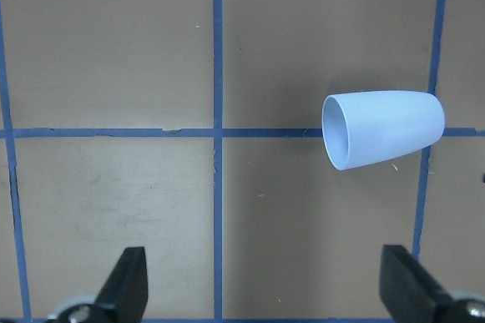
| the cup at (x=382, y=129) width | 7.0 centimeters |
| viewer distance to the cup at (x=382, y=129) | 37.7 centimeters |
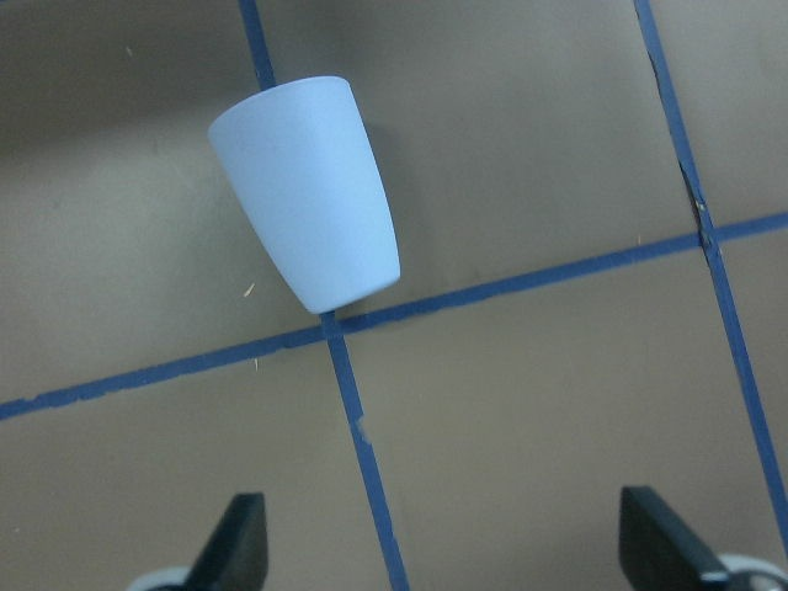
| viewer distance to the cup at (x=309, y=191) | 27.3 centimeters |
